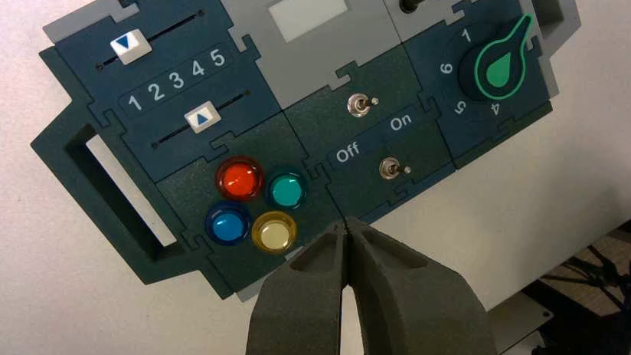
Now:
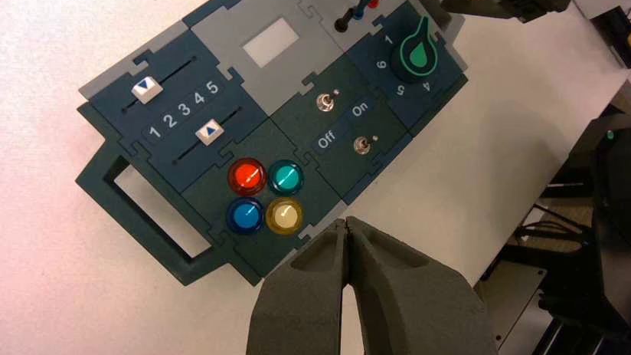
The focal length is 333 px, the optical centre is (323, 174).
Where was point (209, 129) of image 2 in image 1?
[200, 118]
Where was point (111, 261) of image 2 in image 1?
[84, 217]
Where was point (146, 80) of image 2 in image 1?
[128, 36]
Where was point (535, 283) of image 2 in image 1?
[536, 322]
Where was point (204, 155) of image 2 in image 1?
[192, 143]
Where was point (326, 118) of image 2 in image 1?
[355, 126]
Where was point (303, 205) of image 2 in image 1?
[299, 226]
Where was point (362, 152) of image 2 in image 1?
[388, 176]
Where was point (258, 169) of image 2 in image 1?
[254, 174]
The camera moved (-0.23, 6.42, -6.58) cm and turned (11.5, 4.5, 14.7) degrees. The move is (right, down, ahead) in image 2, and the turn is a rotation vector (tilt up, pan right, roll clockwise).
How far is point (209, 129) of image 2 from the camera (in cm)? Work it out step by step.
In image 1: (200, 118)
Lens distortion: small
Without the rotation = (200, 118) rotated by (-11.5, -4.5, -14.7) degrees = (168, 221)
Parallax in y = 221 - 129 = 92 px
Pixels from centre = 221 - 174 = 47 px
Depth = (focal length * move down - pixels from centre * move ahead) / parallax = (333 * 6.42 - 47 * (-6.58)) / 92 = (2137.86 - (-309.26)) / 92 = 2447.12 / 92 = 26.6 cm
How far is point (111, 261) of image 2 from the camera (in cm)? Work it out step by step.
In image 1: (84, 217)
Lens distortion: small
Without the rotation = (84, 217) rotated by (-11.5, -4.5, -14.7) degrees = (54, 365)
Parallax in y = 365 - 261 = 104 px
Pixels from centre = 365 - 174 = 191 px
Depth = (focal length * move down - pixels from centre * move ahead) / parallax = (333 * 6.42 - 191 * (-6.58)) / 104 = (2137.86 - (-1256.78)) / 104 = 3394.64 / 104 = 32.6 cm
